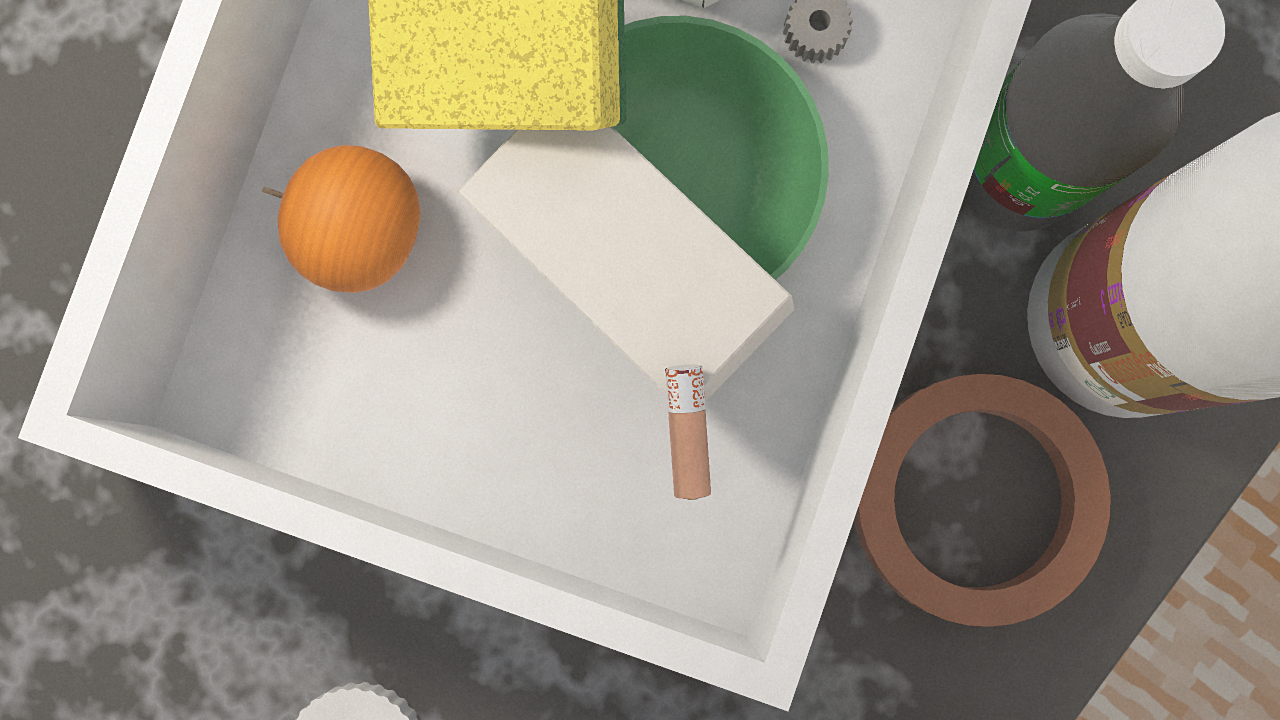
the gear at 815,39 camera distance: 76.9 centimetres.
the box at 629,251 depth: 70.1 centimetres.
depth to the battery at 688,431: 67.9 centimetres.
depth to pixel 247,666: 77.3 centimetres.
depth at pixel 1191,366: 60.1 centimetres.
depth reading for pixel 831,615: 77.4 centimetres.
range to pixel 546,342: 77.9 centimetres.
range pixel 550,389 to the box at 629,251: 10.1 centimetres.
